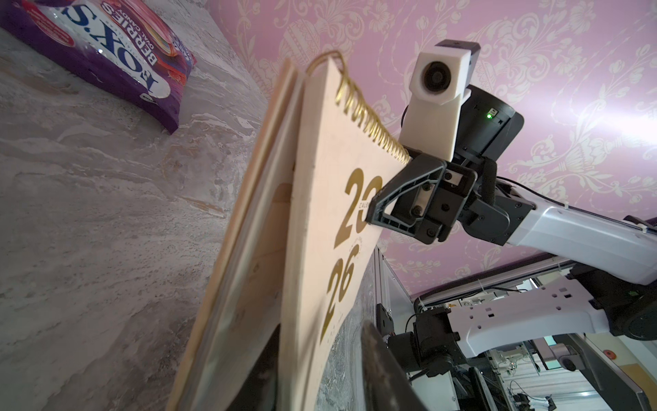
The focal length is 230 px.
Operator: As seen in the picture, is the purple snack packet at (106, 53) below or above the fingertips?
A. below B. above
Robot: B. above
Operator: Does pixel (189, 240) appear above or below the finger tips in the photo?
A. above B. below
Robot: A. above
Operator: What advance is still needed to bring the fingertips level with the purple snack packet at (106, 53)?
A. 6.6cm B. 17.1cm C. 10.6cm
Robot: B. 17.1cm
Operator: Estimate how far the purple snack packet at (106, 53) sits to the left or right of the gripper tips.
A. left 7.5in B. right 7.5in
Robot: A. left 7.5in
